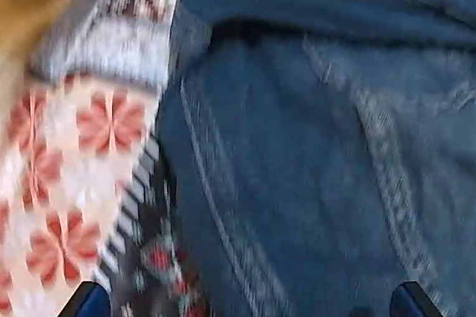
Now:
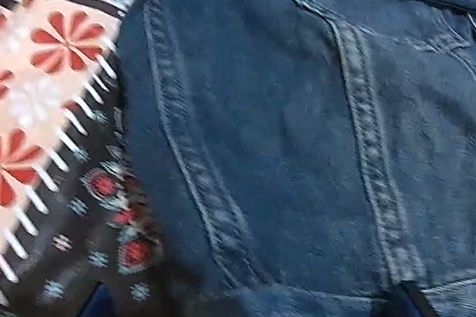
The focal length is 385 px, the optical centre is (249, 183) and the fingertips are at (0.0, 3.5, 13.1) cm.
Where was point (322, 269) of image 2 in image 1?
out of view
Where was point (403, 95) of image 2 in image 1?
[425, 158]
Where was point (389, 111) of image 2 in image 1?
[413, 175]
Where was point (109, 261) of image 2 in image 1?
out of view
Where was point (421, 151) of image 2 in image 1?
[444, 210]
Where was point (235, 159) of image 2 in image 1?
[276, 234]
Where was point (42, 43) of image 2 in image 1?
[87, 124]
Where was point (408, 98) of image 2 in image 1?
[429, 161]
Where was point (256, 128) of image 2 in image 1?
[293, 202]
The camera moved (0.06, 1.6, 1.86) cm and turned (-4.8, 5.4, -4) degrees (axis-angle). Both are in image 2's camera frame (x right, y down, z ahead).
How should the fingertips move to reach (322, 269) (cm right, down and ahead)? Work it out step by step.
In image 1: out of view, so can't triangulate
Depth by eye ~ 11.8 cm
Right of the camera = (x - centre x) * depth / focal length = (322 - 249) * 11.8 / 385 = 2.2 cm
Down from the camera = (y - centre y) * depth / focal length = (269 - 183) * 11.8 / 385 = 2.6 cm
Offset = (right, down, depth) - fingertips = (2.2, 2.6, 11.8) - (0.0, 3.5, 13.1) = (2.2, -0.9, -1.3) cm
Is that point where the fingertips would close? maybe
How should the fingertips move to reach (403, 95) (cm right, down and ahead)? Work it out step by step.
In image 1: (425, 158)
Lens distortion: too large to triangulate
Depth by eye ~ 15.0 cm
Right of the camera ~ 6.5 cm
Down from the camera ~ -3.7 cm
Offset = (right, down, depth) - fingertips = (6.5, -3.7, 15.0) - (0.0, 3.5, 13.1) = (6.5, -7.2, 1.9) cm
Is that point where the fingertips would close? no
